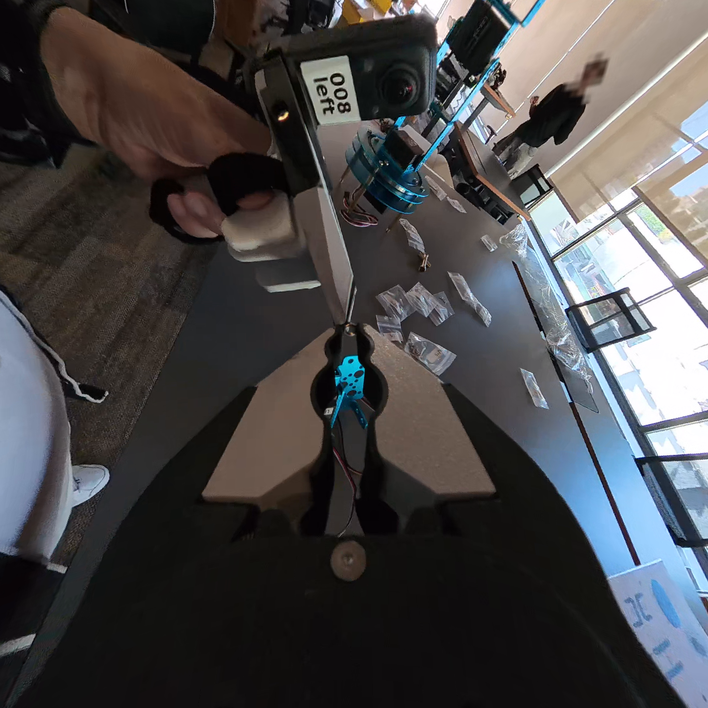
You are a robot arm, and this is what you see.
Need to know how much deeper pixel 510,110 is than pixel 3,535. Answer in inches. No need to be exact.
Around 123 in deeper.

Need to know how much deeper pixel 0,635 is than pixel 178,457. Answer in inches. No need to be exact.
Around 2 in deeper.

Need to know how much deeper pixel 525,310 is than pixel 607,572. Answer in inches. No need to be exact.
Around 11 in deeper.

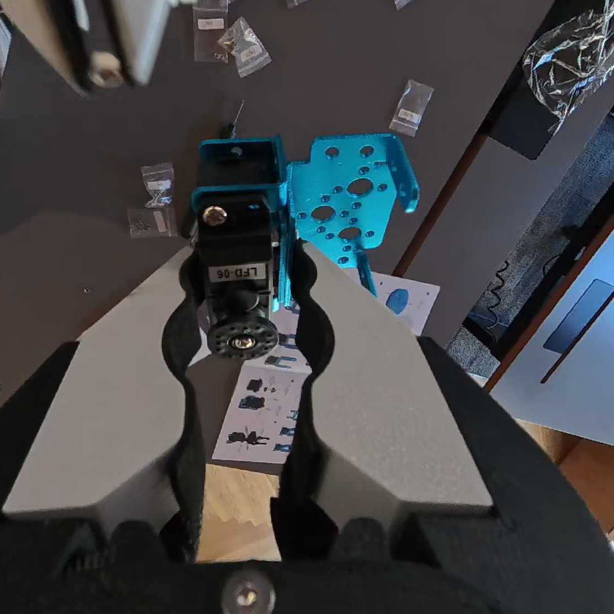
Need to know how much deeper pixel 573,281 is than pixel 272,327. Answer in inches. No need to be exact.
Around 51 in deeper.

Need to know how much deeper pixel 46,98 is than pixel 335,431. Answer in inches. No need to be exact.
Around 16 in deeper.

